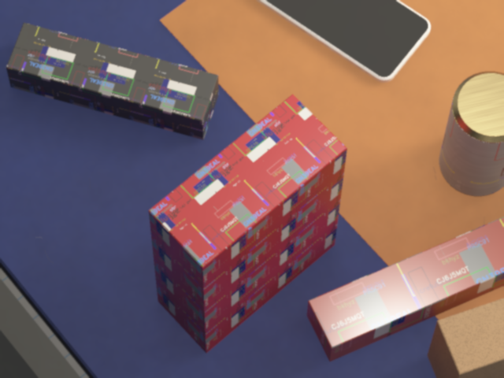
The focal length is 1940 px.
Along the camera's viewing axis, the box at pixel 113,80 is 1.71 metres out.
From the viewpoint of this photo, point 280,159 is 1.50 metres away.
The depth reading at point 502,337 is 1.57 metres.
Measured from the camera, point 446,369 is 1.60 metres away.
